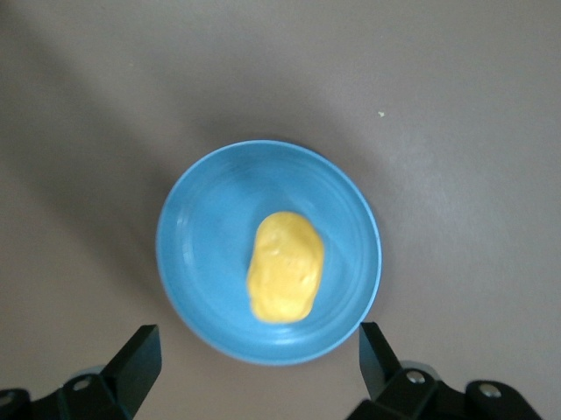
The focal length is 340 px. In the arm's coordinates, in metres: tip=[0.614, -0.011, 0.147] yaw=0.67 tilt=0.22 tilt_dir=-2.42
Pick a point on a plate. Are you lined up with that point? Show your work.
Plate: pixel (252, 179)
Where the gripper would land: (293, 275)
Error right in the picture ≈ -0.043 m
Error up in the picture ≈ 0.070 m
Picture right, in the arm's axes = (cos(yaw), sin(yaw)) = (cos(0.67), sin(0.67)) = (0.784, 0.621)
Picture up, in the arm's axes = (-sin(yaw), cos(yaw)) = (-0.621, 0.784)
Move = error right * picture right + error up * picture up = -0.043 * (0.784, 0.621) + 0.070 * (-0.621, 0.784) = (-0.077, 0.028) m
Goal = tip + move = (0.614, -0.011) + (-0.077, 0.028) = (0.537, 0.017) m
Length of the move = sqrt((-0.077)^2 + 0.028^2) = 0.082 m
Lined up (within 0.02 m)? 0.082 >= 0.02, so no
